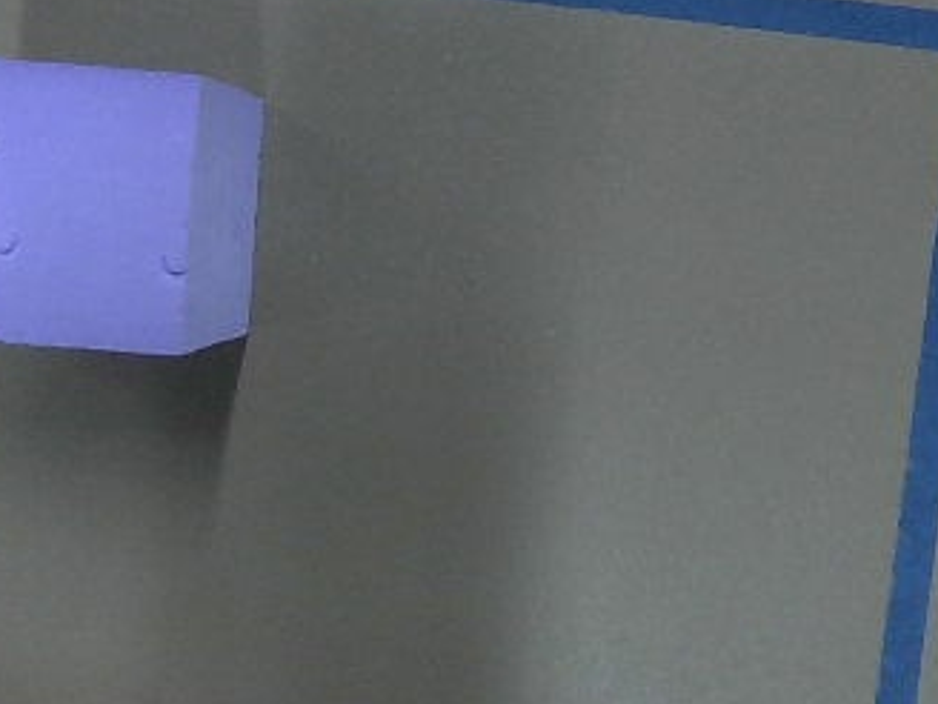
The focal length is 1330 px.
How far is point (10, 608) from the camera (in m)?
0.342
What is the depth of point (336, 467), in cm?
33.9
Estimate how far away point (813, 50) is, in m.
0.335
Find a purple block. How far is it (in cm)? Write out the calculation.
Position in the image: (81, 193)
Edge pixels: (72, 345), (94, 68)
Size in pixels = sqrt((94 - 72)^2 + (345 - 68)^2) = 278 px
Real size: about 5.9 cm
Distance from the camera = focal length * real size / size in pixels = 1330 * 5.9 / 278 = 28.2 cm
